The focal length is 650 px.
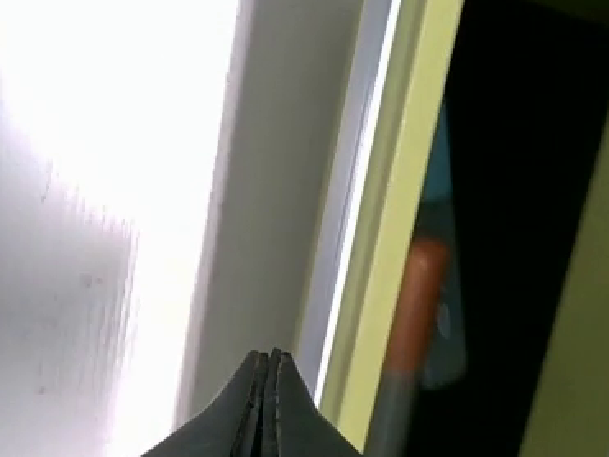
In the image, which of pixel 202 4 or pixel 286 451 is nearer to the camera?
pixel 286 451

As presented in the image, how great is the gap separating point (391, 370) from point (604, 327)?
0.087 meters

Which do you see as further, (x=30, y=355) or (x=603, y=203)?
(x=30, y=355)

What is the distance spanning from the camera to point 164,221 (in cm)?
22.2

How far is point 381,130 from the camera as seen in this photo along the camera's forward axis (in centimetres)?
16.0

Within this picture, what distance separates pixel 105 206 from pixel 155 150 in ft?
0.081

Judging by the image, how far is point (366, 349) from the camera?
0.541 ft

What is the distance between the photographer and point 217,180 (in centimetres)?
22.6

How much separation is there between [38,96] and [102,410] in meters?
0.108

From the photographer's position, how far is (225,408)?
10.4 cm

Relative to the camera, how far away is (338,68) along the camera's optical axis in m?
0.237

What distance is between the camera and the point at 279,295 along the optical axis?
24.4 cm

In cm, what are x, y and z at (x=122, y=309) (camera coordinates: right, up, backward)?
(-6.3, -2.8, -22.1)

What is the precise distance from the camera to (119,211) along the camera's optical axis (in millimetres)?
215

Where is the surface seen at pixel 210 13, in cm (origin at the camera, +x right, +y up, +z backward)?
(-3.0, 6.9, -21.5)

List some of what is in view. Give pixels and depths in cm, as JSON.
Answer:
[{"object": "pulled-out drawer", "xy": [407, 119], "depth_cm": 15.8}, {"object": "light blue pen", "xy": [440, 203], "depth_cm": 22.8}, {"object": "orange-capped pen", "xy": [414, 309], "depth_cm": 23.0}]

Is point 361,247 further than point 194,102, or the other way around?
point 194,102

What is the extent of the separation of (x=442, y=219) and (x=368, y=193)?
0.076 meters
